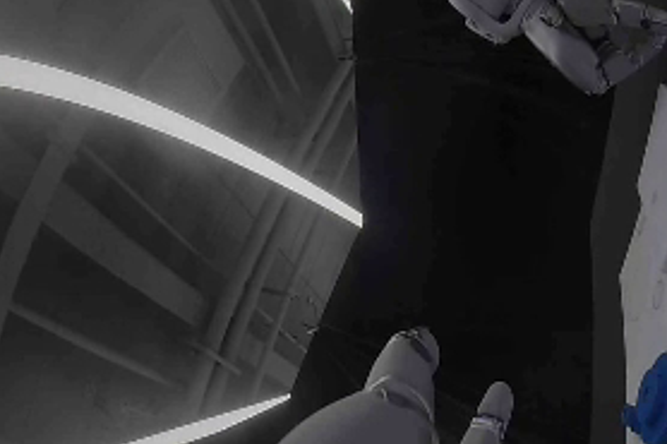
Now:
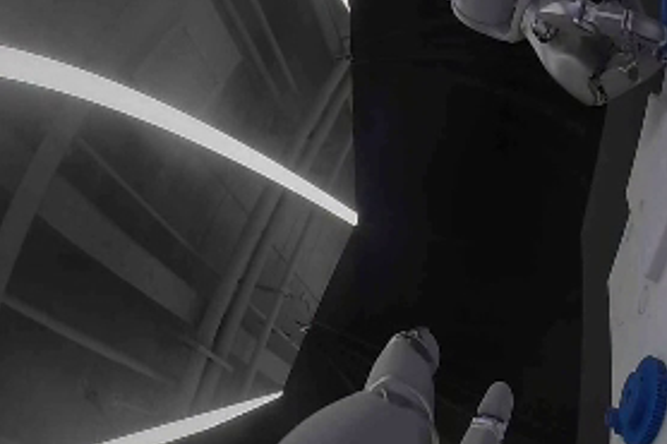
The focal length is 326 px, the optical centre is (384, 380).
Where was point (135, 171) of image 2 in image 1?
[140, 177]
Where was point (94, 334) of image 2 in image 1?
[101, 340]
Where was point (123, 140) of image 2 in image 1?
[127, 146]
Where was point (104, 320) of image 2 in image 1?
[111, 326]
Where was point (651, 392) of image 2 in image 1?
out of view
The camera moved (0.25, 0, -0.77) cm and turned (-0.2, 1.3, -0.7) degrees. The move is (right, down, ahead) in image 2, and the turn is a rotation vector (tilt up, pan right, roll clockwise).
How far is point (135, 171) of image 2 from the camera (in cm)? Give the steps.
Same point in image 1: (140, 177)
Lens distortion: too large to triangulate
Depth ≈ 172.4 cm
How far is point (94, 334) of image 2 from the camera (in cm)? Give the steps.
Same point in image 1: (101, 340)
Lens distortion: too large to triangulate
Depth ≈ 177.6 cm
